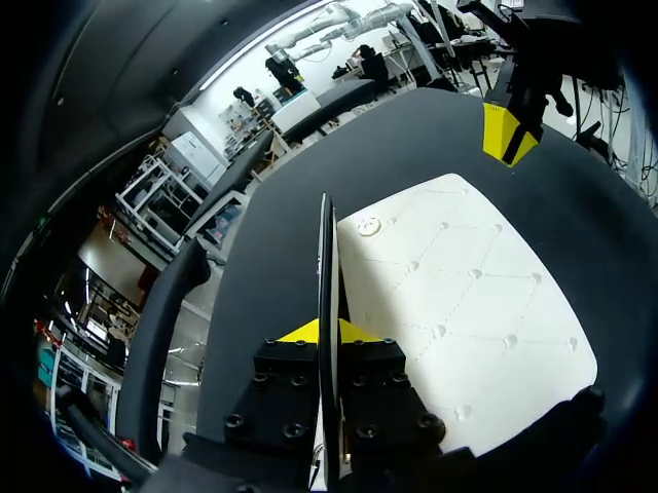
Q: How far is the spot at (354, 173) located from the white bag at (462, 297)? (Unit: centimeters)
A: Looks like 30.6 cm.
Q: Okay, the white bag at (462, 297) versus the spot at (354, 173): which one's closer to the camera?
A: Should be the white bag at (462, 297).
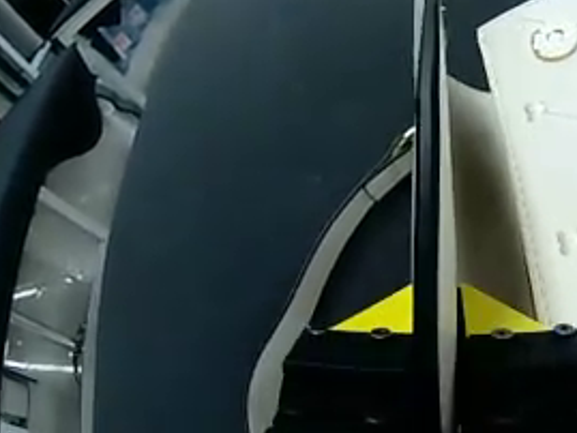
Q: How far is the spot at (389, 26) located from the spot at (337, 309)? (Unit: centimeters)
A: Looks like 17.9 cm.
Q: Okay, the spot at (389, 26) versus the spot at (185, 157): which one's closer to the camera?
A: Should be the spot at (389, 26).
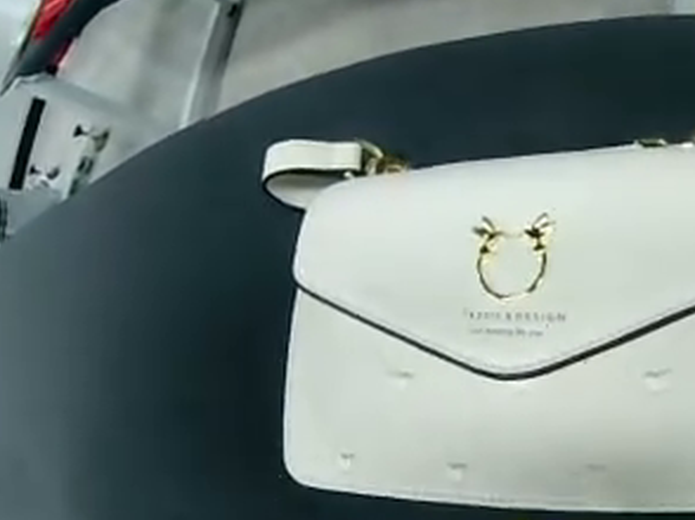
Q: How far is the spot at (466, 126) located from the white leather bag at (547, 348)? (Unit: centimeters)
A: Looks like 14.7 cm.
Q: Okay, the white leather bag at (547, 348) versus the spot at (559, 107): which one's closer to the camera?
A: Should be the white leather bag at (547, 348).
